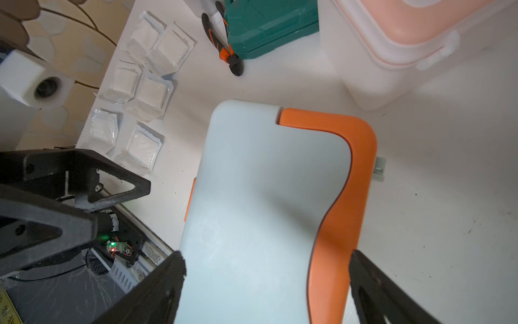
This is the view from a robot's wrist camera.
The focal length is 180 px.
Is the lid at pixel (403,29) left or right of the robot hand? Right
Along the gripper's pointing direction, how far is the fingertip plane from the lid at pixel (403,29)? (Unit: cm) 11 cm
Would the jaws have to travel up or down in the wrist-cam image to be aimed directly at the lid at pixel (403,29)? Up
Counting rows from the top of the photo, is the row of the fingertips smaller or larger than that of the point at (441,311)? Smaller
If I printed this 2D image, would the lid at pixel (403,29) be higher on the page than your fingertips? Yes
